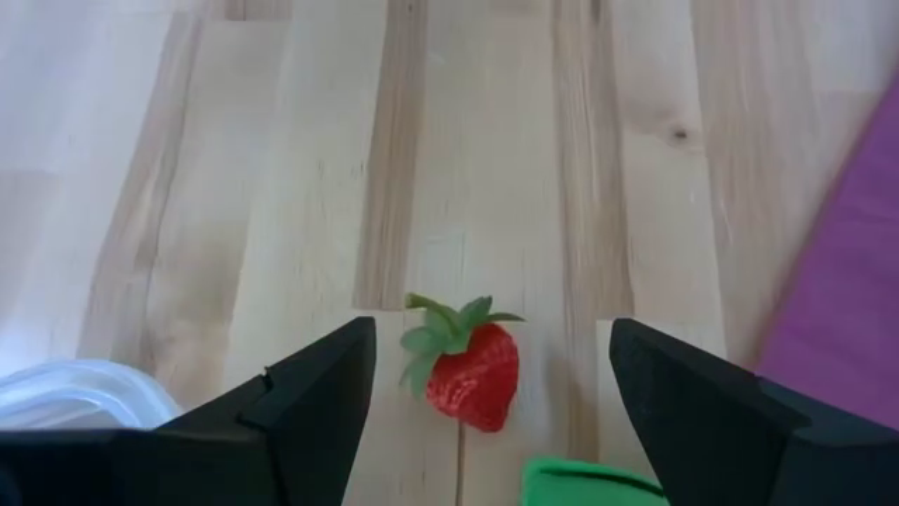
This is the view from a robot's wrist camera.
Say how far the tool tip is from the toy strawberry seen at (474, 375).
29 mm
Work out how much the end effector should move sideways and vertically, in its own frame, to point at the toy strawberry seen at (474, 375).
left by 4 mm, down by 23 mm
